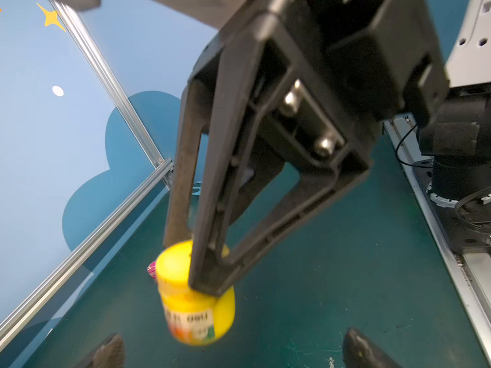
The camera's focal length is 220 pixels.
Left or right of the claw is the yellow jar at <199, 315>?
left
